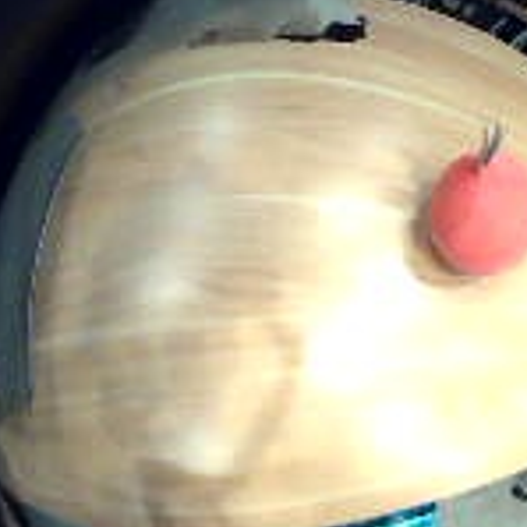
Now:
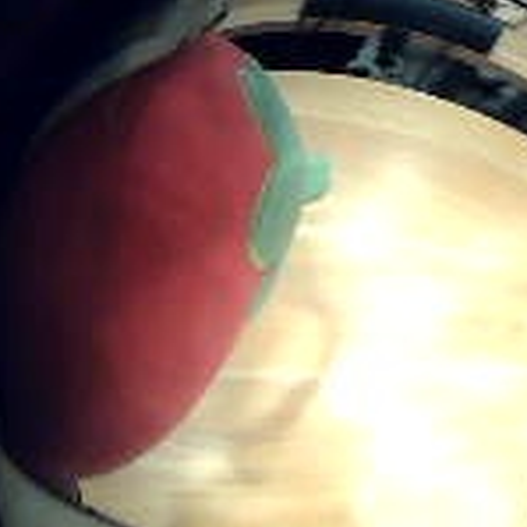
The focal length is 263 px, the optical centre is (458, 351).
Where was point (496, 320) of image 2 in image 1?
out of view
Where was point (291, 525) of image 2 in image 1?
[352, 409]
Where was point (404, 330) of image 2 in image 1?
hidden
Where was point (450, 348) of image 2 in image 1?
hidden
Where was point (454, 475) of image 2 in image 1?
out of view
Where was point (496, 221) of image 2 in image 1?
out of view
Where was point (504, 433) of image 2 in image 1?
out of view
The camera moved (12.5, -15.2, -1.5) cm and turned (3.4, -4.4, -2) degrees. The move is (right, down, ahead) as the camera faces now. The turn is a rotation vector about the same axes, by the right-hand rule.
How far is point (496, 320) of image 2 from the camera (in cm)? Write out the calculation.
Match in image 1: out of view, so can't triangulate
Estimated depth ≈ 37.4 cm
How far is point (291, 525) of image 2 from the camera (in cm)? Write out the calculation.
Match in image 1: (352, 409)
Lens distortion: too large to triangulate
Estimated depth ≈ 25.7 cm
